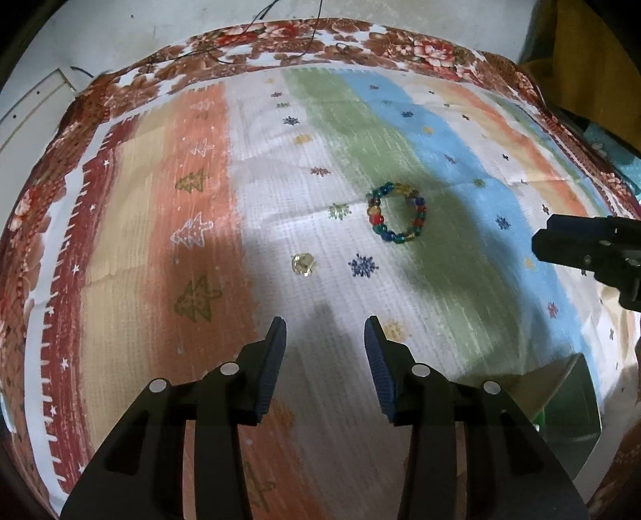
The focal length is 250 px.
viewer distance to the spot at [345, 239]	20.4 centimeters
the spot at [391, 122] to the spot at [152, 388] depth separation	25.1 centimeters
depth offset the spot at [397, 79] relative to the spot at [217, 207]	22.2 centimeters
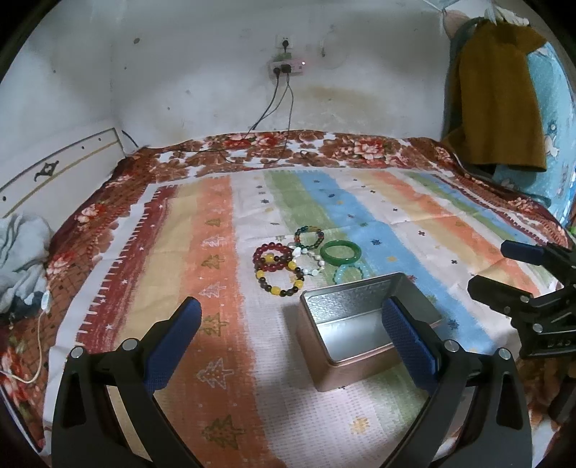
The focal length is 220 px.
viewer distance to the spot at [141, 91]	79.0 centimeters
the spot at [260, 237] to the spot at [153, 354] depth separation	37.9 centimeters
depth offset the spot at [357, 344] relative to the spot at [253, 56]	-59.2 centimeters
